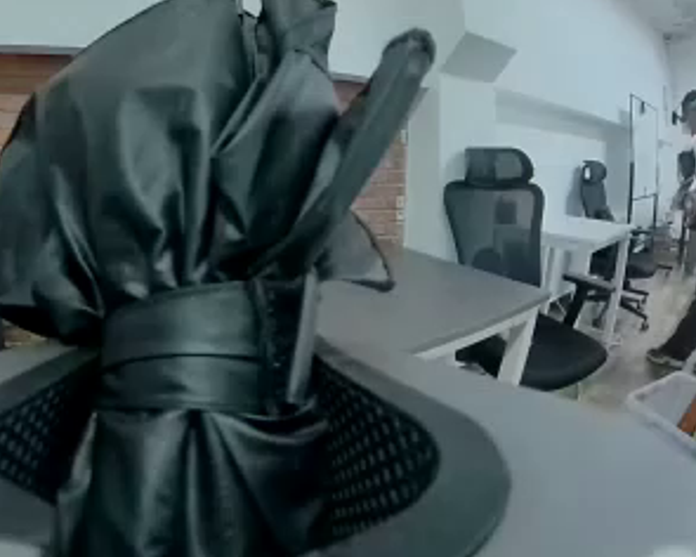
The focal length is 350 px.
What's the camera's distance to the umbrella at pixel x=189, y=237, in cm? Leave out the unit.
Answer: 8.1
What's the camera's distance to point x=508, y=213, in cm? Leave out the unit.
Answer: 155.8
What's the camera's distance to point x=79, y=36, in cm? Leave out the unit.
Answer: 63.3
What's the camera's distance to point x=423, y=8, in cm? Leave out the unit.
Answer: 132.0
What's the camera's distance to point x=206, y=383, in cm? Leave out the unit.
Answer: 8.5
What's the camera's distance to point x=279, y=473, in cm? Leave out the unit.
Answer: 9.5
